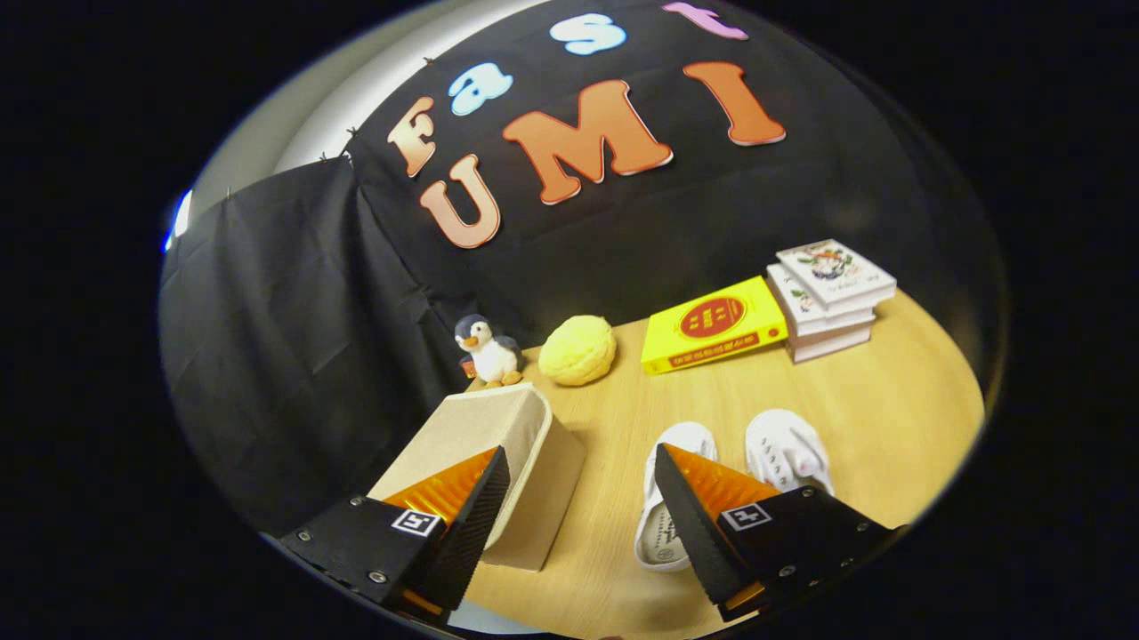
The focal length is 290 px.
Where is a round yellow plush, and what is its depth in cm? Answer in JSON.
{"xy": [579, 349], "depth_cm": 54.7}
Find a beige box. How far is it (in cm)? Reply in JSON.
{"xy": [547, 459], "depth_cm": 32.2}
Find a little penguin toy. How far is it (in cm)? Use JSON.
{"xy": [496, 354], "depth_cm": 71.4}
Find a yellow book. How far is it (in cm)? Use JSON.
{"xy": [730, 321], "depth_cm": 46.6}
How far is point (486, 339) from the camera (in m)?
0.710
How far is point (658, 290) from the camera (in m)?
0.747
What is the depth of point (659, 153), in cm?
53.3
